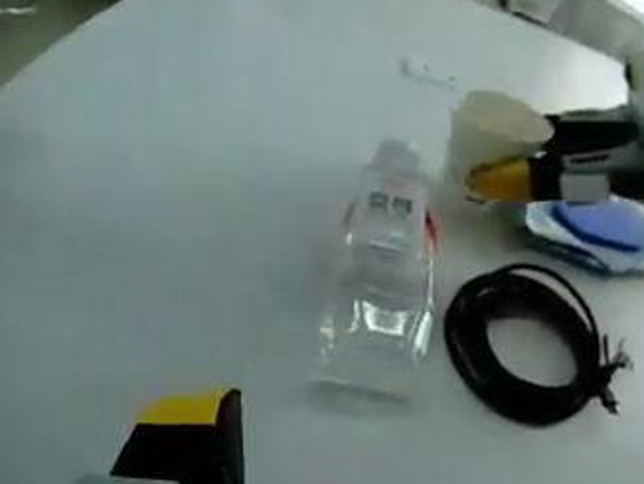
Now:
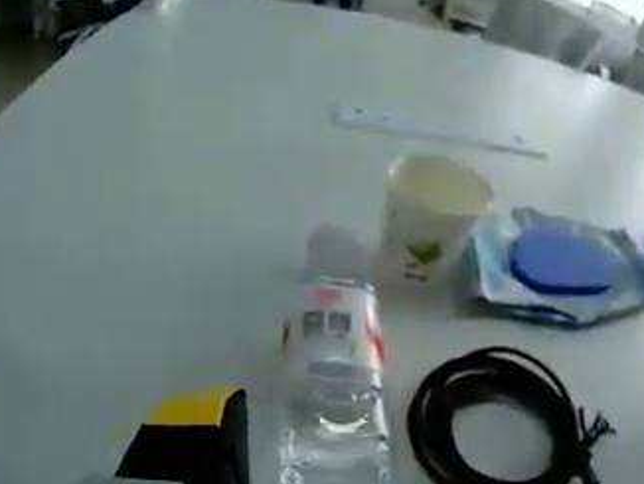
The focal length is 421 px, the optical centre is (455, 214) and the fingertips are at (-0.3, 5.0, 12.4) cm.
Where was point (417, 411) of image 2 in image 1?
[456, 309]
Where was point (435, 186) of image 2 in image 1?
[499, 117]
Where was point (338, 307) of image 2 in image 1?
[402, 194]
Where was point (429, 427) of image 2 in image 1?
[465, 324]
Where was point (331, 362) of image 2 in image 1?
[391, 237]
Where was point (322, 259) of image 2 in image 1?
[388, 166]
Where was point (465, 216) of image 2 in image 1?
[524, 143]
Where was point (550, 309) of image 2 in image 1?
[586, 252]
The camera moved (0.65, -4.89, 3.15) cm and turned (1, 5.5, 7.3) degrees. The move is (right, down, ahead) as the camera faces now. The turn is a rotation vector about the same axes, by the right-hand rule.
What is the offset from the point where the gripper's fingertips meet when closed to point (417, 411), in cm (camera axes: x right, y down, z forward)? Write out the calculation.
In image 1: (456, 309)
Lens distortion: too large to triangulate
Estimated depth ≈ 21.8 cm
Right of the camera ≈ -2.1 cm
Down from the camera ≈ 11.1 cm
Offset = (right, down, depth) − fingertips = (-2.1, 11.1, 21.8) − (-0.3, 5.0, 12.4) = (-1.8, 6.1, 9.4) cm
Between the fingers? no
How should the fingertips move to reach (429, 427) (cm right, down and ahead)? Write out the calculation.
In image 1: (465, 324)
Lens distortion: too large to triangulate
Estimated depth ≈ 20.9 cm
Right of the camera ≈ -1.4 cm
Down from the camera ≈ 11.7 cm
Offset = (right, down, depth) − fingertips = (-1.4, 11.7, 20.9) − (-0.3, 5.0, 12.4) = (-1.1, 6.7, 8.5) cm
Between the fingers? no
